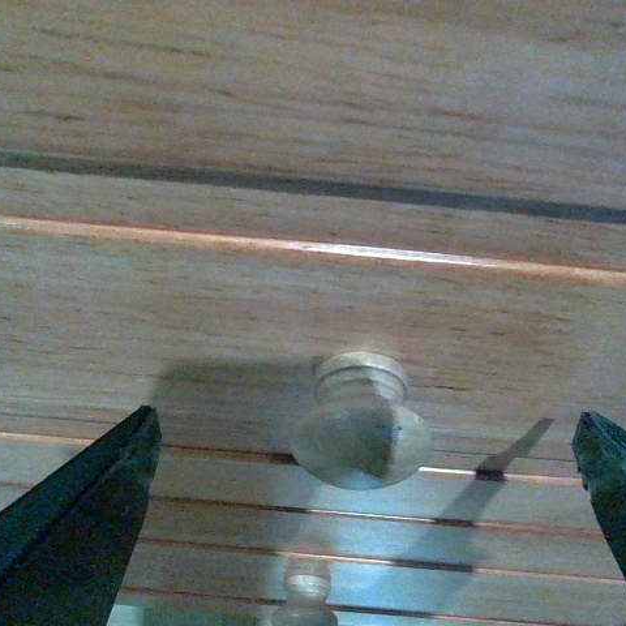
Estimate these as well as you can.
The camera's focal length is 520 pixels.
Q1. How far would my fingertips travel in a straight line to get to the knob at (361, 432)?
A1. About 1.4 cm.

